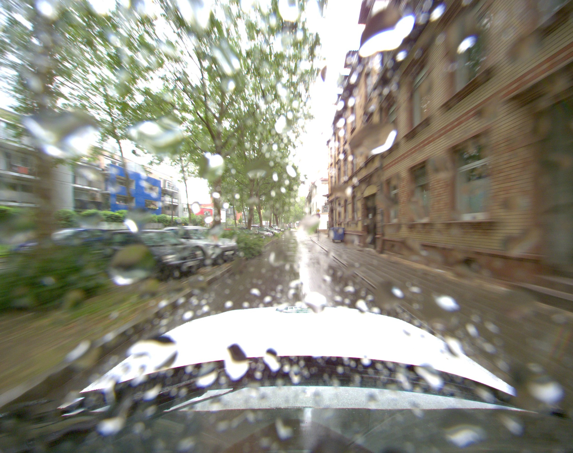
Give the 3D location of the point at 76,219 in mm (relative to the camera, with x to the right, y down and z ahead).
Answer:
(-22202, -561, 22275)

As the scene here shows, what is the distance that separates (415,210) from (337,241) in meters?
11.2

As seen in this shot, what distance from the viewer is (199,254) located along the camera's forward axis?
23.2 feet

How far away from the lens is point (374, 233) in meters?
13.5

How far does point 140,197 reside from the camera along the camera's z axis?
36.2m

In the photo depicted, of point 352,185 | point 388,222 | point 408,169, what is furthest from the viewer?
point 352,185

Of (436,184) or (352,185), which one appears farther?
(352,185)

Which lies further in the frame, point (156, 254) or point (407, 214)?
point (407, 214)

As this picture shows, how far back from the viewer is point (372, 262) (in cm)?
834

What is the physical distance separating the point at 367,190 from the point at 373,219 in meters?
2.01

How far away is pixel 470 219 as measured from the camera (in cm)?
537

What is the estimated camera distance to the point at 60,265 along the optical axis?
3.89 metres

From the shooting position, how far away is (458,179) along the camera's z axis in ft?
20.0

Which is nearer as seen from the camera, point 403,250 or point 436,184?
point 436,184

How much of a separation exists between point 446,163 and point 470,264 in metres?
2.86

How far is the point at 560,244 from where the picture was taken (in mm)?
3987

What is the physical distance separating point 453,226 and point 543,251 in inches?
81.0

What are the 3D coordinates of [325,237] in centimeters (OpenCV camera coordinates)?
(429, 146, 2622)

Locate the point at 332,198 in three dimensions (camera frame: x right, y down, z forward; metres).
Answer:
(4.71, -2.99, 23.94)

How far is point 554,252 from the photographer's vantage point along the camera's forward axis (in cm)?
398

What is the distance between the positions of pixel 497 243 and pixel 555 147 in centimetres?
200

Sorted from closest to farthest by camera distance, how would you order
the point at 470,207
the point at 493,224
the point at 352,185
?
1. the point at 493,224
2. the point at 470,207
3. the point at 352,185

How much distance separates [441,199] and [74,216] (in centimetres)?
3076
